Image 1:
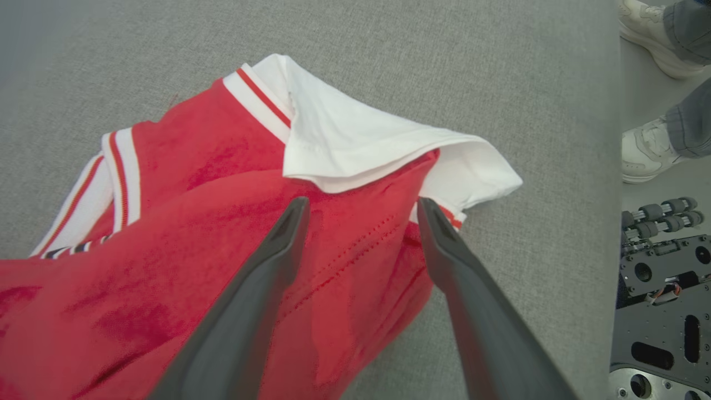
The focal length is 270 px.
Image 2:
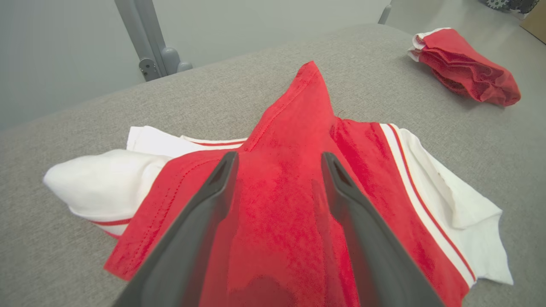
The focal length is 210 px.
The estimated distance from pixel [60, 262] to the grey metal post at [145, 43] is 0.485 m.
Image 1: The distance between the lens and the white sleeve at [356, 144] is 0.131 m.
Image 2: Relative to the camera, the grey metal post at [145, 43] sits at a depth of 0.464 m.
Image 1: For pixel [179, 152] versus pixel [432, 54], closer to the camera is pixel [179, 152].
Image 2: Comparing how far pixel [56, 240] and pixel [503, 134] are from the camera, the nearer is pixel [56, 240].
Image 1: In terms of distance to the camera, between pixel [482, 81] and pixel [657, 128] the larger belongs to pixel [657, 128].
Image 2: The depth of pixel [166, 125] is 0.202 m.
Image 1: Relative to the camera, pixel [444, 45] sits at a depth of 0.188 m.
